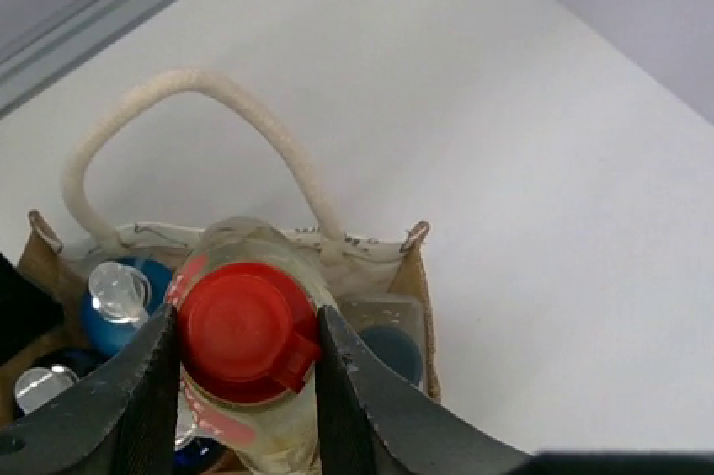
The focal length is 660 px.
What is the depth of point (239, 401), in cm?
13.5
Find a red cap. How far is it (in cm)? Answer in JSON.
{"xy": [250, 327], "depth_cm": 13.4}
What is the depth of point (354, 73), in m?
0.553
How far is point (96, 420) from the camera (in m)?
0.085
